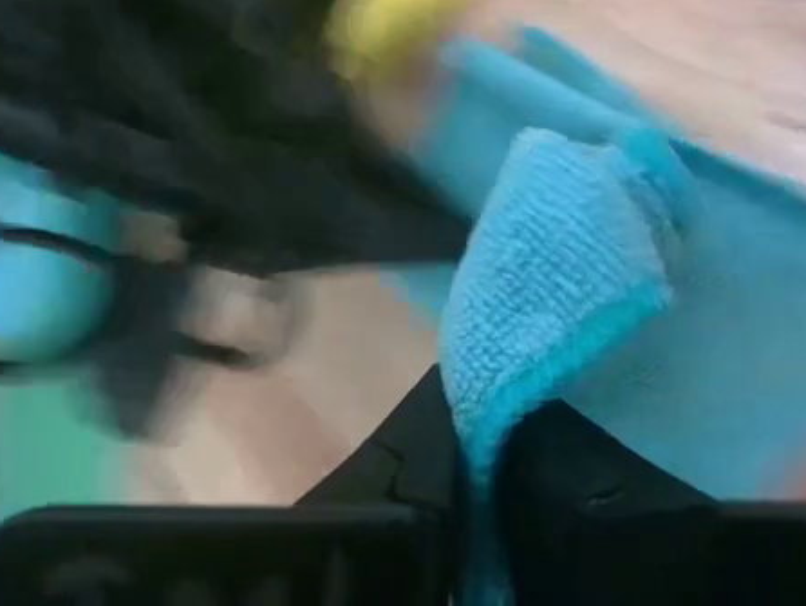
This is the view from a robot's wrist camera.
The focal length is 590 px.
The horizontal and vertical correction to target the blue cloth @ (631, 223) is three centimetres to the right and three centimetres up.
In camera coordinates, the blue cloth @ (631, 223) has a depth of nine centimetres.
